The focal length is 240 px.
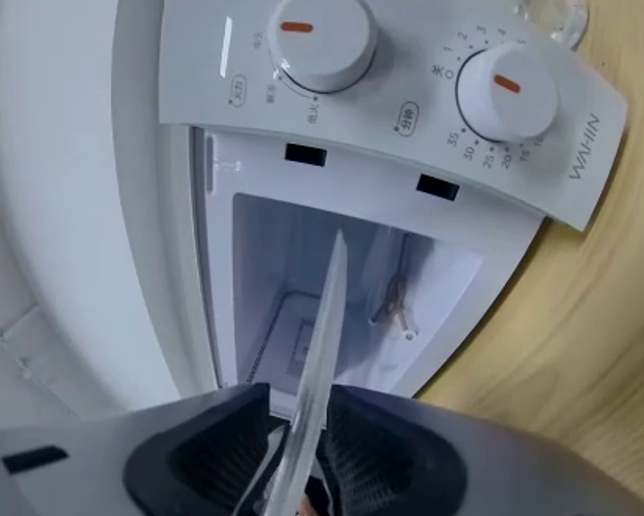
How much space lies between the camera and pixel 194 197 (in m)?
0.149

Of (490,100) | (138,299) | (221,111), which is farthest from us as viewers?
(138,299)

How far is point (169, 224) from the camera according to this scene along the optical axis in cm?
73.3

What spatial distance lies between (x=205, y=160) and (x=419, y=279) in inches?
9.42

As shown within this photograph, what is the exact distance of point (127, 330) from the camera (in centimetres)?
89.3

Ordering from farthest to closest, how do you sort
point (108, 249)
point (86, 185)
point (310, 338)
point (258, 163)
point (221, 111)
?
point (108, 249) > point (86, 185) > point (310, 338) > point (258, 163) > point (221, 111)

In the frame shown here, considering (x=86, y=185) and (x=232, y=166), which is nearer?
(x=232, y=166)

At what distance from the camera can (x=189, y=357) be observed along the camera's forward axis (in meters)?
1.157

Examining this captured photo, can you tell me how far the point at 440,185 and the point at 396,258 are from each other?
0.226 meters

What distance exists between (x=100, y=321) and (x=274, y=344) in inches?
49.32

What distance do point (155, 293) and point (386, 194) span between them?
3.144 feet

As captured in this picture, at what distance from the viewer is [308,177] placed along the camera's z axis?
136 mm

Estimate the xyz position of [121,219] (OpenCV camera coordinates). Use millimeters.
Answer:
(-594, -125, 560)

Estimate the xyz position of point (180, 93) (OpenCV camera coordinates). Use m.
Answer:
(-0.065, -0.081, 0.089)

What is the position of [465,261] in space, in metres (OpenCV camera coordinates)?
(0.110, 0.002, 0.169)

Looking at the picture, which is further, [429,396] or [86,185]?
[86,185]

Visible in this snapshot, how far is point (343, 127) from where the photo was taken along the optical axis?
93mm

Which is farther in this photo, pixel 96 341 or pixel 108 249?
pixel 96 341

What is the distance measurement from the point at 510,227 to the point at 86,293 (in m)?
1.463

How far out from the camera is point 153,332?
0.824 metres

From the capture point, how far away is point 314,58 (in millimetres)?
72

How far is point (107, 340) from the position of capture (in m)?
1.036

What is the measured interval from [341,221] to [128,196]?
0.617m
